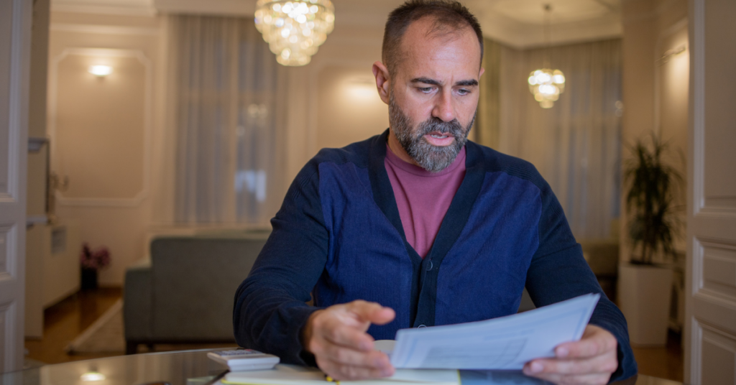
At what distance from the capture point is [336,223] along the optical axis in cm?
115

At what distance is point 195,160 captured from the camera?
590 centimetres

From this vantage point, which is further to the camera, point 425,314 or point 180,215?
point 180,215

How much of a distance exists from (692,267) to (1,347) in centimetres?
246

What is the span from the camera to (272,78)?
598cm

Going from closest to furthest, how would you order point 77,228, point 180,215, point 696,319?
1. point 696,319
2. point 77,228
3. point 180,215

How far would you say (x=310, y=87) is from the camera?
6.07m

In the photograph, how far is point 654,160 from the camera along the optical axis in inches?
162

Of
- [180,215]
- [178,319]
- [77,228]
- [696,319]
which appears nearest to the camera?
[696,319]

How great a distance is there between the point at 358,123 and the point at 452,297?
17.0ft

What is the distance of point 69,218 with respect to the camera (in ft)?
19.1

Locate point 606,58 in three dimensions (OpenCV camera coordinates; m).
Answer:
(2.87, -1.62, 6.39)

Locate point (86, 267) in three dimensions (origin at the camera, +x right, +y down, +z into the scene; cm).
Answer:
(-292, 78, 549)

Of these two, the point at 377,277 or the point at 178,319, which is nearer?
the point at 377,277

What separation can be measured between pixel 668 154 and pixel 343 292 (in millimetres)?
4187

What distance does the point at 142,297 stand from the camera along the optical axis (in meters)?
2.97

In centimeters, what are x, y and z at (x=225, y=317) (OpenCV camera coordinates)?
(-81, 71, 302)

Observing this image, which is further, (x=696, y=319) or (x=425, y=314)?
(x=696, y=319)

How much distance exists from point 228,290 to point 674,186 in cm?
331

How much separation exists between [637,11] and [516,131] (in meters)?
2.08

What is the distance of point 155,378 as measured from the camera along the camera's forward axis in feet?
3.07

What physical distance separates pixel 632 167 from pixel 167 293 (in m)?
3.67

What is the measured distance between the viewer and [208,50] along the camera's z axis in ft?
19.4
